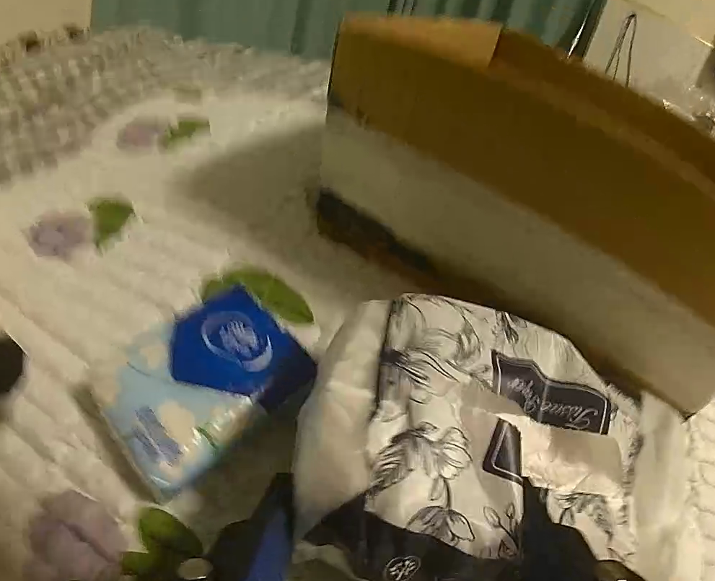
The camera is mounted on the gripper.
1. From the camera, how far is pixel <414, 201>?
approx. 18.2 cm
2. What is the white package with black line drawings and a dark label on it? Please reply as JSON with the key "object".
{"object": "tissue pack"}
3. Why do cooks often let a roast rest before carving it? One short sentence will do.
Resting helps the meat hold on to its juices when it is cut.
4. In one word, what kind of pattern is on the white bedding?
Floral
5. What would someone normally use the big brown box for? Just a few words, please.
Storing or shipping things
